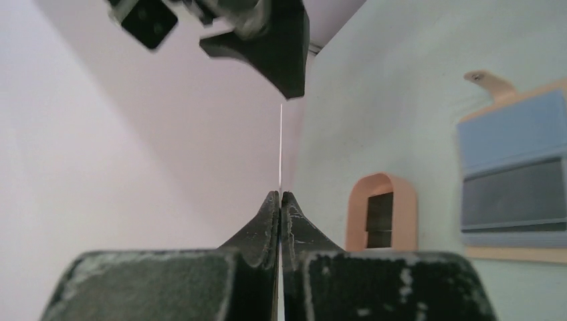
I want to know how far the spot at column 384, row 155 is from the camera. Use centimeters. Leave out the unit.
45.8

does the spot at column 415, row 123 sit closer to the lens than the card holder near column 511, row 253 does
No

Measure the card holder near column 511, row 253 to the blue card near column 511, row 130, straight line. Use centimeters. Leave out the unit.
11.6

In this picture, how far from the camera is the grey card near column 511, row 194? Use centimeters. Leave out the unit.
25.4

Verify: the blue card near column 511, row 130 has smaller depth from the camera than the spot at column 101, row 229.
Yes

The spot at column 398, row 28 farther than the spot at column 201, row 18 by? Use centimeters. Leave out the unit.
25.9

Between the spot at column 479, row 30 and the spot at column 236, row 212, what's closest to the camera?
spot at column 479, row 30

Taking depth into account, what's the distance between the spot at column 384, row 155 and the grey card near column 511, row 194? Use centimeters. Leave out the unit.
21.2

